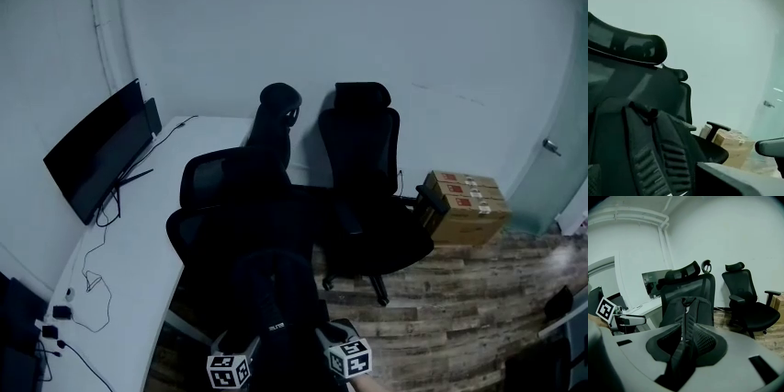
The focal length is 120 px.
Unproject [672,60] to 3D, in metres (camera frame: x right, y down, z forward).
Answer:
(-0.149, -0.467, 1.513)

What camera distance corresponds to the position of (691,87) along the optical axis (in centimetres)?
168.6

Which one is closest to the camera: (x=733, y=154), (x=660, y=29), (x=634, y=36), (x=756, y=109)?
(x=634, y=36)

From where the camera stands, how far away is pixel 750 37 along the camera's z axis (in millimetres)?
1986

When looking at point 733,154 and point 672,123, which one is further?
point 733,154

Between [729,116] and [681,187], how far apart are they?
1958 mm

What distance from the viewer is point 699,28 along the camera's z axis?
159.2 centimetres

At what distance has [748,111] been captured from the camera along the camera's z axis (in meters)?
2.223

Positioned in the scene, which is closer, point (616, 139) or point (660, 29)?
point (616, 139)

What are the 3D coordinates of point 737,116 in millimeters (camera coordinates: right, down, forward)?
(885, 307, 2136)

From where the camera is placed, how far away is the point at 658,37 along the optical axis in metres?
0.532

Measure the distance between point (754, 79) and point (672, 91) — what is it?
2038mm

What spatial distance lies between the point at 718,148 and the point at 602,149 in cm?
114.3

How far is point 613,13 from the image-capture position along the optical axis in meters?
1.075

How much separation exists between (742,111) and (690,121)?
3.787 feet

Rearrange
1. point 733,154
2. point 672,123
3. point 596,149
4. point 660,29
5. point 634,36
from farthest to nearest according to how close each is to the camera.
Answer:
point 733,154 → point 660,29 → point 634,36 → point 672,123 → point 596,149

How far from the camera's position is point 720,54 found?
70.42 inches

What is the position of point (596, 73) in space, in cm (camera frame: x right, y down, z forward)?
(-29.9, -9.1, 34.3)

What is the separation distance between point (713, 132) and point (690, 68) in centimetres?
83.9

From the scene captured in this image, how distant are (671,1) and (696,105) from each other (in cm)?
141.2

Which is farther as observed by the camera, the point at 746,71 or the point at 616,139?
the point at 746,71

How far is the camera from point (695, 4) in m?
1.510

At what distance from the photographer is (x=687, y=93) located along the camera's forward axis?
1.589 metres
